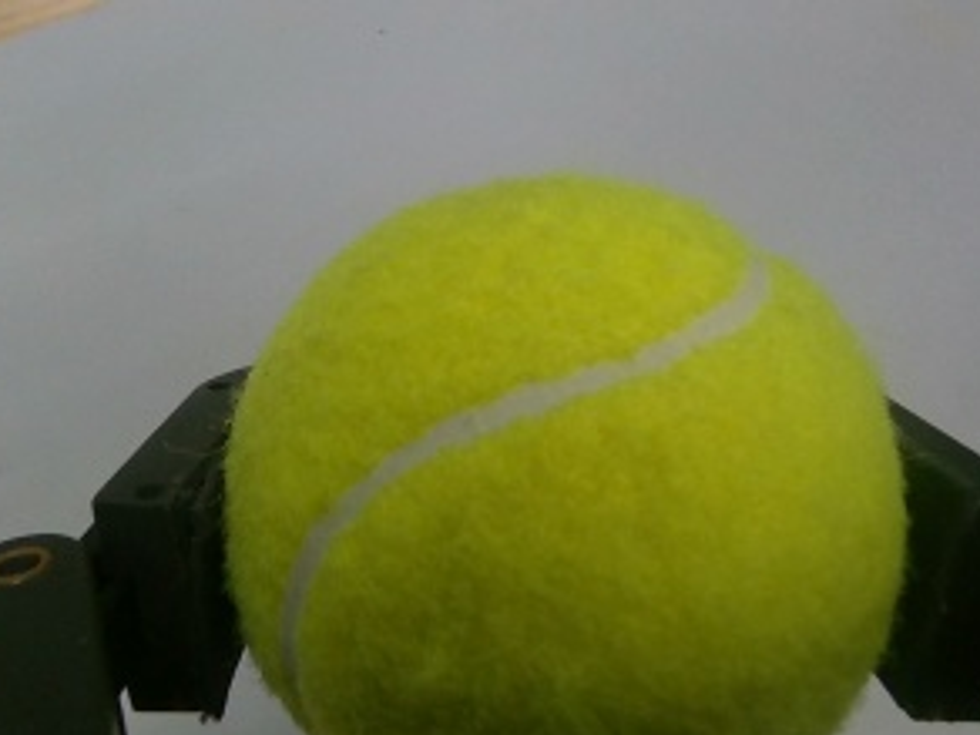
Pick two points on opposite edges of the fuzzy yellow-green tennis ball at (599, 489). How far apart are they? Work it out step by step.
Physical span ≈ 6.4 cm
Endpoints: (226, 489), (904, 489)
Apparent span = 904 − 226 = 678 px
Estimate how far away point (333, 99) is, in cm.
25.0
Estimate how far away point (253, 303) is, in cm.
22.2
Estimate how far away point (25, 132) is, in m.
0.23
